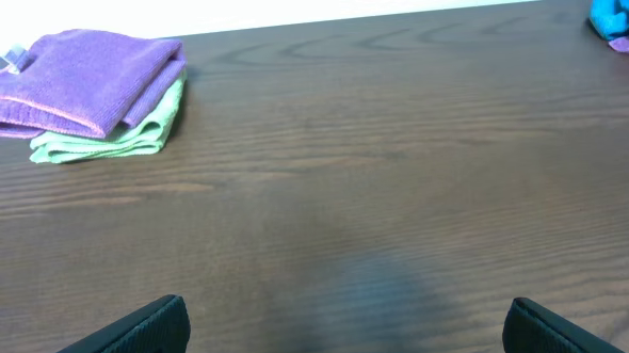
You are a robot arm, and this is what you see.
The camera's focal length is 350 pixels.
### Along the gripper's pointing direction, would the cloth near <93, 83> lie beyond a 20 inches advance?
No

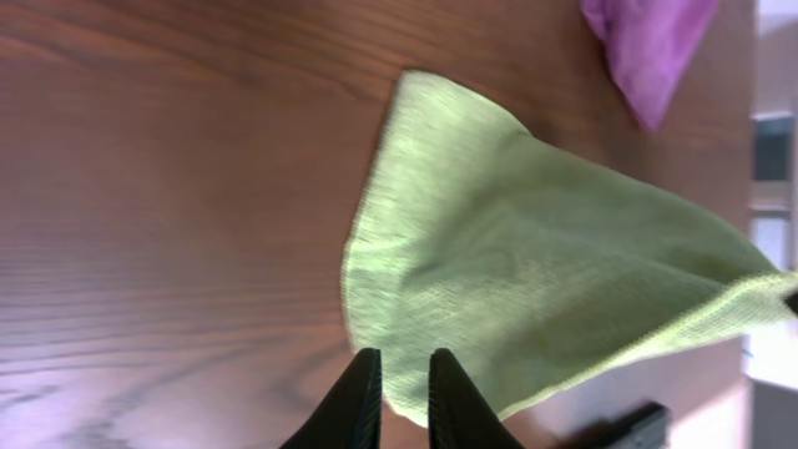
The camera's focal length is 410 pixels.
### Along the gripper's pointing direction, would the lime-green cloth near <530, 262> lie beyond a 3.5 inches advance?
Yes

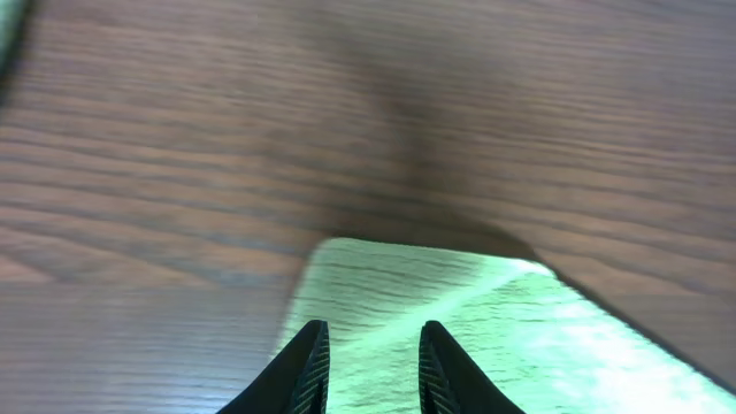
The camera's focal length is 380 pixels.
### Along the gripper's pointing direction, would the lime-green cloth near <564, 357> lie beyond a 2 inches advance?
Yes

